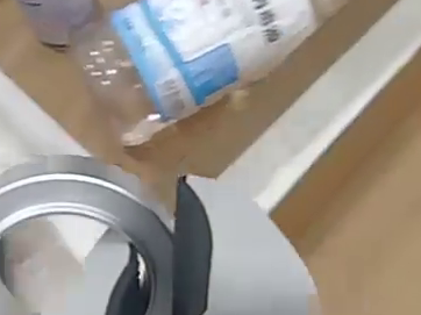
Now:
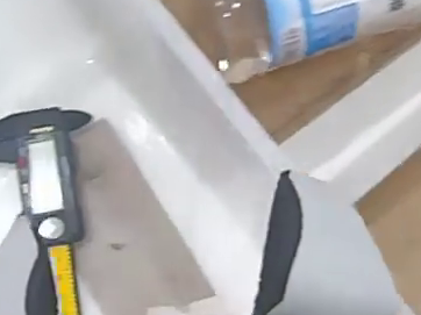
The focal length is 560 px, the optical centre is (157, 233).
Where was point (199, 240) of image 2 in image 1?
hidden
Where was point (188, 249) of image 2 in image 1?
out of view
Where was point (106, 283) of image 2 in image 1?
out of view
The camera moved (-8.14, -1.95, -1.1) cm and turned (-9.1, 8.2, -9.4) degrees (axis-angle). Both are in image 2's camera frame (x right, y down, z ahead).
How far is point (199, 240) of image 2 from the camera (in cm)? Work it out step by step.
Match in image 1: hidden, so can't triangulate
Depth: about 30.7 cm
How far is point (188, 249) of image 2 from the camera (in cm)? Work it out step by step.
Match in image 1: out of view, so can't triangulate
Depth: about 30.7 cm
